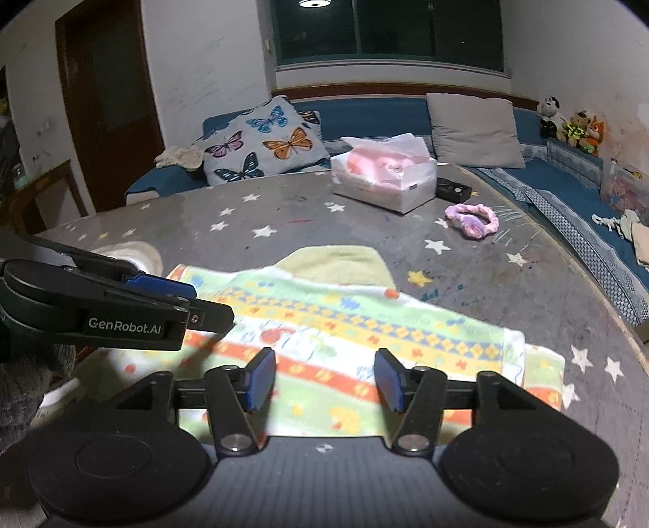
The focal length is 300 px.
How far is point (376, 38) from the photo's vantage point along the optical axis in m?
1.871

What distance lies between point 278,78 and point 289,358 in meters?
2.336

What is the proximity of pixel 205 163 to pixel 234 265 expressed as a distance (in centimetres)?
132.8

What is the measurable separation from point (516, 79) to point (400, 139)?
2.629m

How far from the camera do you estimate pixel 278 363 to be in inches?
6.62

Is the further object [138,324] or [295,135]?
[295,135]

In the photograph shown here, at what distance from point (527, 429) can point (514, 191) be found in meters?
1.521

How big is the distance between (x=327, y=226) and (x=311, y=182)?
6.29 inches

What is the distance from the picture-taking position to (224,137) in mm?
1396

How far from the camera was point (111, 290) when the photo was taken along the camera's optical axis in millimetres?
100

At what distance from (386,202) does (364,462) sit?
33.7cm

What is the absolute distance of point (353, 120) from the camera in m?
1.572

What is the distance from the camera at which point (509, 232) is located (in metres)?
0.303

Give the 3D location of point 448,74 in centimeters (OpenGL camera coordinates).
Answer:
(101.1, 166.9, -187.6)

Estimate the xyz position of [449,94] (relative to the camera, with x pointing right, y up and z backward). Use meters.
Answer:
(0.740, 1.089, -1.412)

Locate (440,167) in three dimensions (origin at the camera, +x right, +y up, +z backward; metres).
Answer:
(0.208, 0.201, -0.479)

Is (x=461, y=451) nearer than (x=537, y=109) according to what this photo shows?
Yes

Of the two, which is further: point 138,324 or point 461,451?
point 138,324

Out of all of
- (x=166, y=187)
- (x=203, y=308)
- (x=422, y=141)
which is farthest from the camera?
(x=166, y=187)

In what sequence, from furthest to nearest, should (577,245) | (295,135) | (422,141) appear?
(295,135), (577,245), (422,141)

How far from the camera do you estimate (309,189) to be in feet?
1.450

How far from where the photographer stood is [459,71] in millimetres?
1860

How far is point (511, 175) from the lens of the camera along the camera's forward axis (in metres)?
1.354
